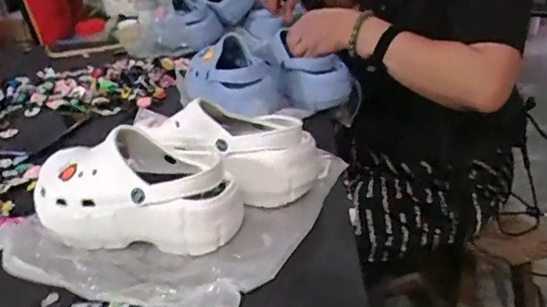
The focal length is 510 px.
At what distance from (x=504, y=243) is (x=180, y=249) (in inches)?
27.92

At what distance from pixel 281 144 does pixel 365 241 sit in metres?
0.474

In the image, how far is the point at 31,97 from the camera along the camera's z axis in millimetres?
1079

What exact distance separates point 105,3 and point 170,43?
4.426 feet

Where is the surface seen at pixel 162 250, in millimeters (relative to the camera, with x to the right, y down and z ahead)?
(-118, 103, 544)

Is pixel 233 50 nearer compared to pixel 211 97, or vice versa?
pixel 211 97

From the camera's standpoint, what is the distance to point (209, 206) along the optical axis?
515 mm

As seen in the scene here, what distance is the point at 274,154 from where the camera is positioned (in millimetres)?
577

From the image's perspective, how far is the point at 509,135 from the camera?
1213 mm

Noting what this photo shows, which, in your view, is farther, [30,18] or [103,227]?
[30,18]

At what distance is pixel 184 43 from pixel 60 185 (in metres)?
0.807

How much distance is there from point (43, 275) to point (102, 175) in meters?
0.112

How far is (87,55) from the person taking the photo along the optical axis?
4.701 feet

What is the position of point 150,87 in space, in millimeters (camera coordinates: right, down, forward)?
(-253, -136, 1061)

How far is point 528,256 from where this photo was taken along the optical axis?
3.241 feet

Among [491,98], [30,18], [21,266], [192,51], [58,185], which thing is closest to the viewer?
[21,266]

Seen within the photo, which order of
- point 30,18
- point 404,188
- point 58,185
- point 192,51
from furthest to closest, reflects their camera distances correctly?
point 30,18 > point 192,51 > point 404,188 > point 58,185

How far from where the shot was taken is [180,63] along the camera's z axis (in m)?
1.184

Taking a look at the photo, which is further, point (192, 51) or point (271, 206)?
point (192, 51)

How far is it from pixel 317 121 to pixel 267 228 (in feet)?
1.284

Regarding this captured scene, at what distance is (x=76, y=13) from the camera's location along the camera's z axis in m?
2.472

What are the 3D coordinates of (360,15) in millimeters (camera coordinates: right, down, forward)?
(137, -217, 811)

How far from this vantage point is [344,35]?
877 millimetres
